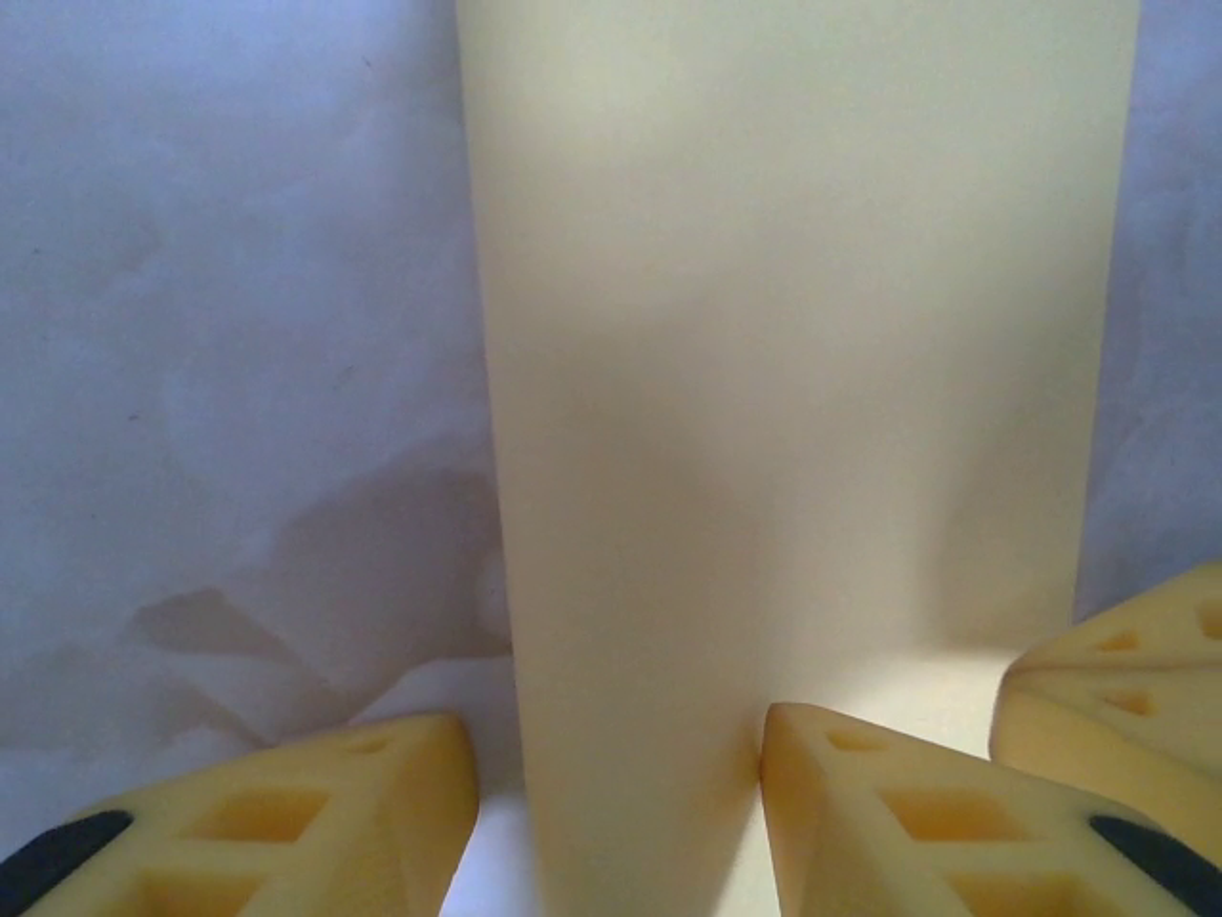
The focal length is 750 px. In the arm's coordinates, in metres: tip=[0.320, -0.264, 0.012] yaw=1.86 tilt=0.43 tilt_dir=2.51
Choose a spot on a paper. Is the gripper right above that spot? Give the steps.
Paper: pixel (800, 342)
Going straight down, the gripper lands at: (601, 734)
Error right in the image ≈ 0.025 m
Error up in the image ≈ 0.048 m
Image right, in the arm's axes = (cos(yaw), sin(yaw)) = (cos(1.86), sin(1.86)) = (-0.285, 0.958)
Image up, in the arm's axes = (-sin(yaw), cos(yaw)) = (-0.958, -0.285)
Move = error right × image right + error up × image up = 0.025 × (-0.285, 0.958) + 0.048 × (-0.958, -0.285) = (-0.053, 0.010) m
Target = tip + move = (0.320, -0.264) + (-0.053, 0.010) = (0.267, -0.254) m
Distance to move = √((-0.053)² + 0.010²) = 0.054 m
Lined up (within 0.02 m)? 0.054 ≥ 0.02, so no
